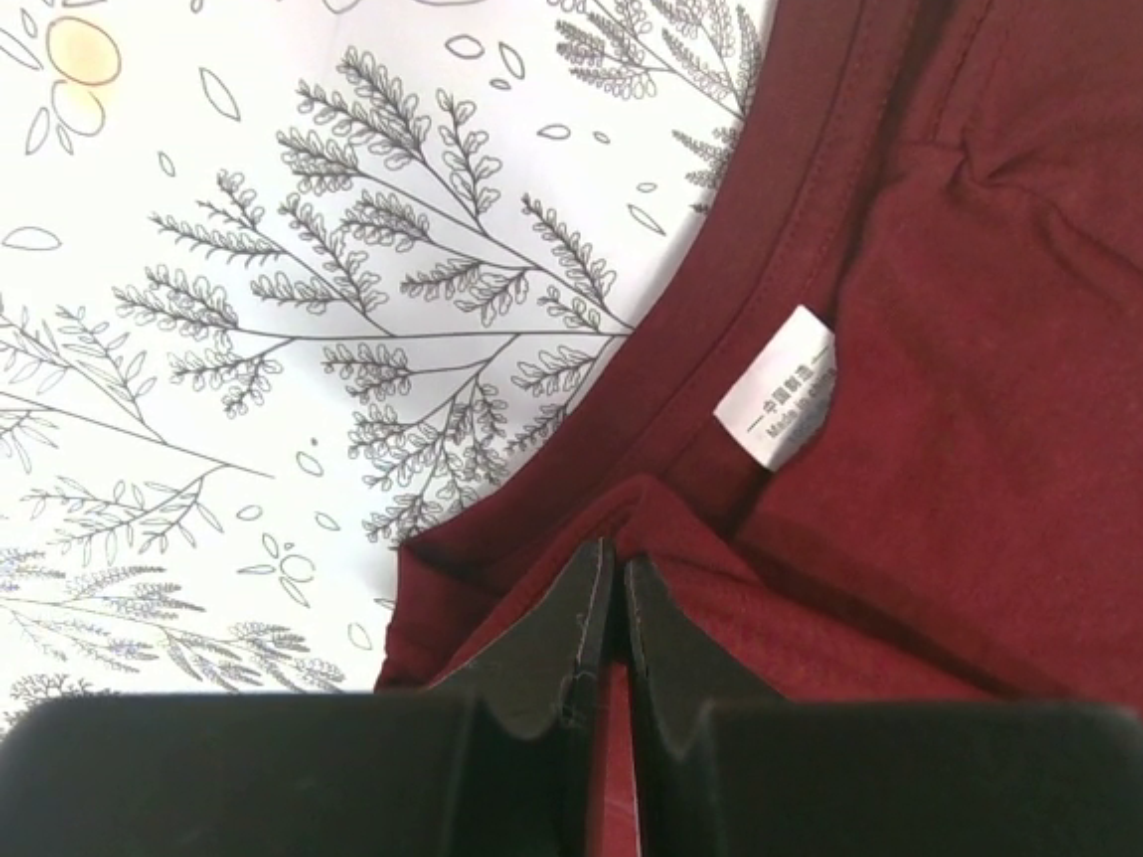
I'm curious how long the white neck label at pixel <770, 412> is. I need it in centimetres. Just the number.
3.1

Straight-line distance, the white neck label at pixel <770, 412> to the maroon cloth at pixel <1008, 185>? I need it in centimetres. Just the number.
6.5

